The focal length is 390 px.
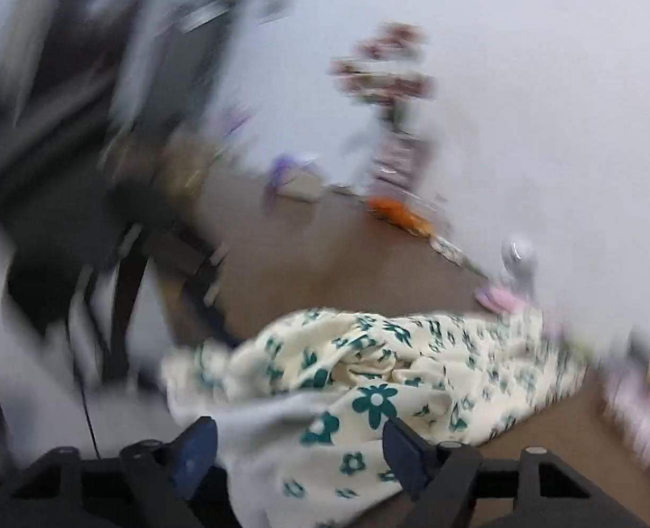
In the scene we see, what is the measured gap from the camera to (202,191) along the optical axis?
27.18 inches

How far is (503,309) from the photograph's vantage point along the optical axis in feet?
2.027

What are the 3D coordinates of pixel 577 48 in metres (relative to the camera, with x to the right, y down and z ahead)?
(0.621, -0.562, 0.719)

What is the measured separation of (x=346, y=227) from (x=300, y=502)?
0.620 meters

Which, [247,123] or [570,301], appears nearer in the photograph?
[570,301]

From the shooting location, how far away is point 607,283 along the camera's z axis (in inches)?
27.04

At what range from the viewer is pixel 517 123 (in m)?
0.882

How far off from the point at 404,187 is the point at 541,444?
3.014 feet

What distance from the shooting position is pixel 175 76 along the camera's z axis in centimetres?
282.0

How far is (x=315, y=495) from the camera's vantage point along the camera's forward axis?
0.583ft

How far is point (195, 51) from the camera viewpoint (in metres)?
2.777

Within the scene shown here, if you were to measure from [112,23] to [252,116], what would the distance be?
2.476m

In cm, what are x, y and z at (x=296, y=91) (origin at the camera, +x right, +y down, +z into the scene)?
(-12.9, -87.2, 184.5)

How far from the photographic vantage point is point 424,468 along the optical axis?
0.086 metres

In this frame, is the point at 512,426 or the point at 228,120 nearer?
the point at 512,426

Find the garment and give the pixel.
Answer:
(407, 373)

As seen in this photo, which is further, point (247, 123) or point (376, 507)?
point (247, 123)

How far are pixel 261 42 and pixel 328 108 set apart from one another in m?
1.081
